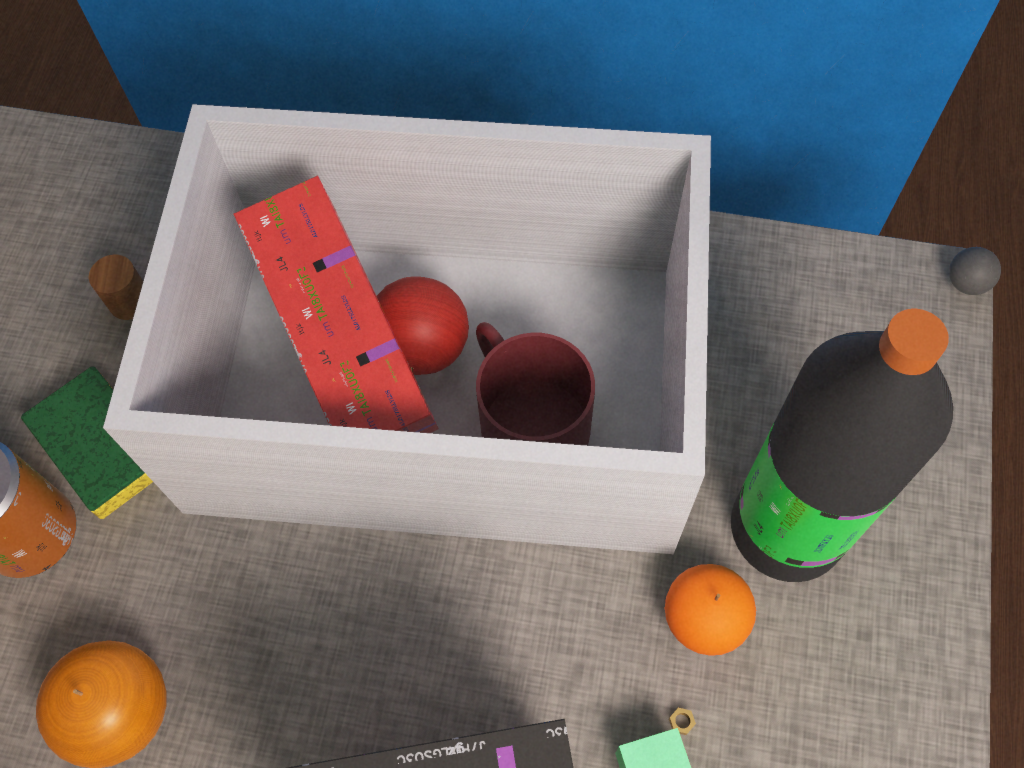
> From the camera, how far is the bottle seen at (844, 446)? A rough figure will do.
593 millimetres
> From the camera, how far is the nut seen at (687, 715)? A rough figure will do.
760 millimetres
> From the camera, how far is the surface at (767, 106)? A rough figure will do.
1268 millimetres
> From the camera, how far is the sponge seen at (86, 443)? A rough figure will do.
838 millimetres
